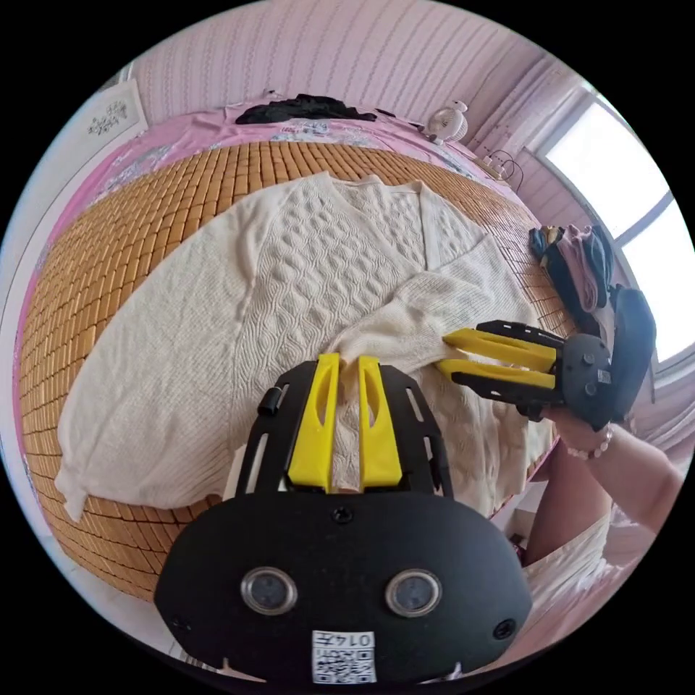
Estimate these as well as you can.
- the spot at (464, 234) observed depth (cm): 41.4
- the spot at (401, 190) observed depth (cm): 39.5
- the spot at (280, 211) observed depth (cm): 26.3
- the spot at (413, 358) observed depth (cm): 24.4
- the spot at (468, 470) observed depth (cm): 21.9
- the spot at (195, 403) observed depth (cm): 17.5
